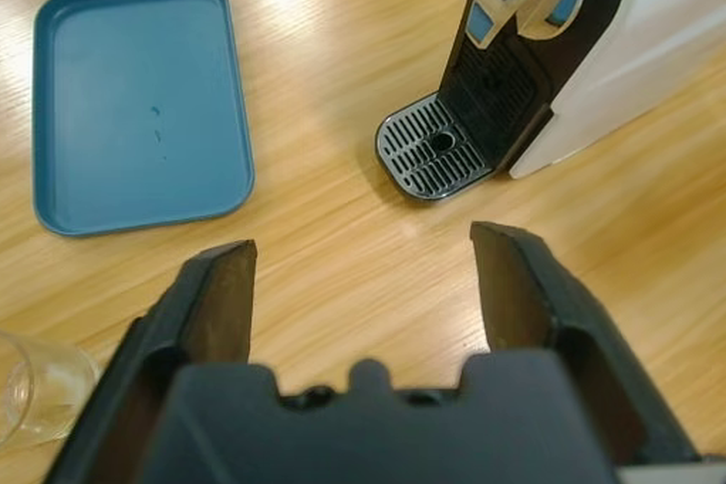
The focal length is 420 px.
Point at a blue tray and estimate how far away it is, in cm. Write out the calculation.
Location: (141, 142)
Endpoints: (33, 118), (242, 90)
Size in the image = √((242 − 33)² + (118 − 90)²) = 211 px
Physical size ≈ 17.1 cm
Depth = focal length × physical size / size in the image = 420 × 17.1 / 211 = 34.0 cm
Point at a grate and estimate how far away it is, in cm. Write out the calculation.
Location: (431, 156)
Endpoints: (400, 110), (454, 192)
Size in the image = √((454 − 400)² + (192 − 110)²) = 98 px
Physical size ≈ 8.0 cm
Depth = focal length × physical size / size in the image = 420 × 8.0 / 98 = 34.3 cm
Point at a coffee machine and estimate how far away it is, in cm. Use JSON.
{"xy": [598, 6], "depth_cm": 18.9}
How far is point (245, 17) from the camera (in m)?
0.38
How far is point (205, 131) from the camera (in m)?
0.35
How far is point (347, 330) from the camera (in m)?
0.32
